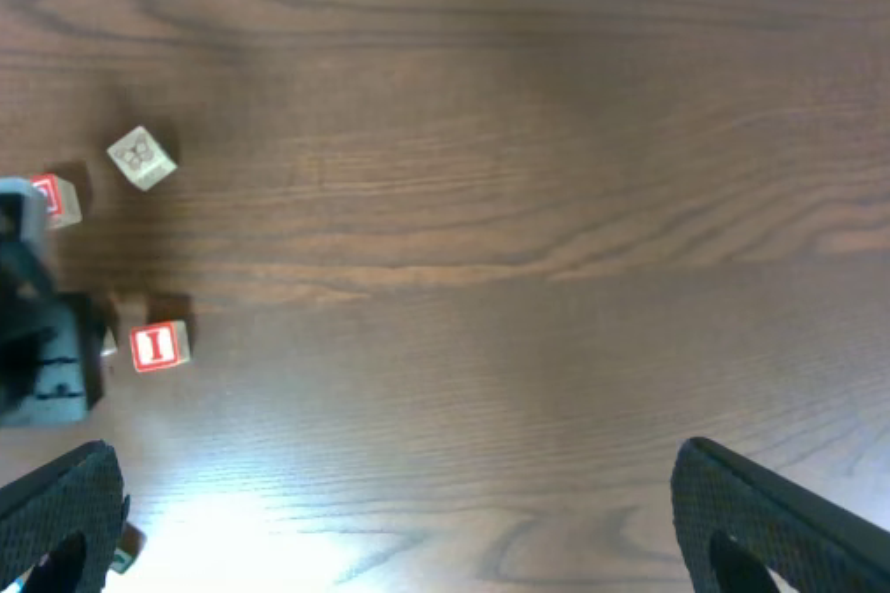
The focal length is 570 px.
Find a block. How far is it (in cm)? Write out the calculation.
Location: (143, 162)
Opposite edges: (124, 138), (158, 180)
Apparent size = √((158 − 124)² + (180 − 138)²) = 54 px
Physical size ≈ 3.6 cm
Depth = focal length × physical size / apparent size = 570 × 3.6 / 54 = 38.0 cm
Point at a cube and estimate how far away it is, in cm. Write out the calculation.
Location: (65, 214)
Opposite edges: (48, 173), (68, 226)
Apparent size = √((68 − 48)² + (226 − 173)²) = 57 px
Physical size ≈ 3.9 cm
Depth = focal length × physical size / apparent size = 570 × 3.9 / 57 = 39.0 cm
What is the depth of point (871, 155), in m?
0.472
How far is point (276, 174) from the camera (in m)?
0.436
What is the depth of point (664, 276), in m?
0.452
